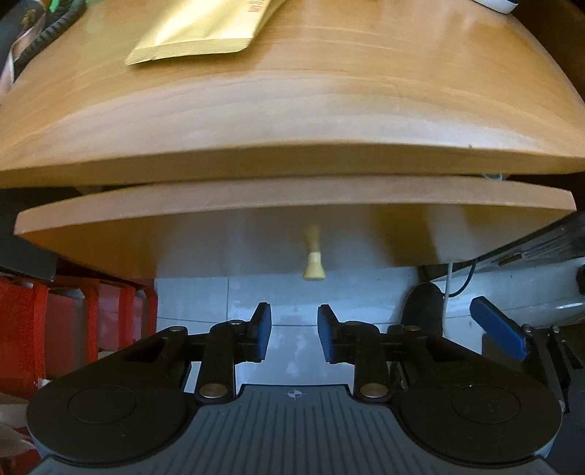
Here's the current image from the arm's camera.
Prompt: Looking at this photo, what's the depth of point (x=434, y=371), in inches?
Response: The depth is 2.4 inches.

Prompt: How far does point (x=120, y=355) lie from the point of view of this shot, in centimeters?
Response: 6.7 centimeters or so.

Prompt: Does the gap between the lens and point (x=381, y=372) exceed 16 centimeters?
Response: no

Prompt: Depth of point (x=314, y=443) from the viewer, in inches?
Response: The camera is 1.7 inches from point (x=314, y=443).

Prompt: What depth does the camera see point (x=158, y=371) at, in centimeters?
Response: Depth: 6.3 centimeters.

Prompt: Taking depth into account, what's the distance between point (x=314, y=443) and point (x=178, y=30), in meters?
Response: 0.145 meters or so.

